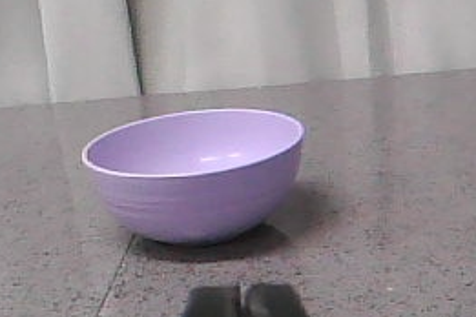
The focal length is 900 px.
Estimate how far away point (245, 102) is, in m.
0.861
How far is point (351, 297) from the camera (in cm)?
45.0
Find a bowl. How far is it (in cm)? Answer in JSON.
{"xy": [196, 177], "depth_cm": 48.0}
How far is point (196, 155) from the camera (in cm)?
60.2
